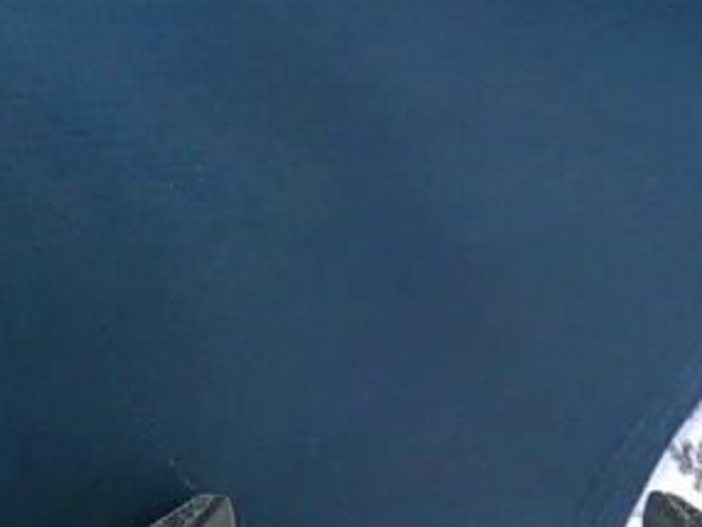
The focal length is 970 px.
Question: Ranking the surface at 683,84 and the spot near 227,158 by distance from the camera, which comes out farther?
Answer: the surface at 683,84

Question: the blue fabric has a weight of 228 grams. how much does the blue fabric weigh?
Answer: 228 grams

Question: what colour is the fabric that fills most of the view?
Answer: it's a dark navy blue.

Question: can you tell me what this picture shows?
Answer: it's a close-up of dark blue fabric with a stitched curved edge, a bit of white patterned surface at the lower right, and grey gripper tips along the bottom.

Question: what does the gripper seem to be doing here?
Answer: it looks like it's handling or moving in close over a piece of cloth, though the exact task isn't clear.

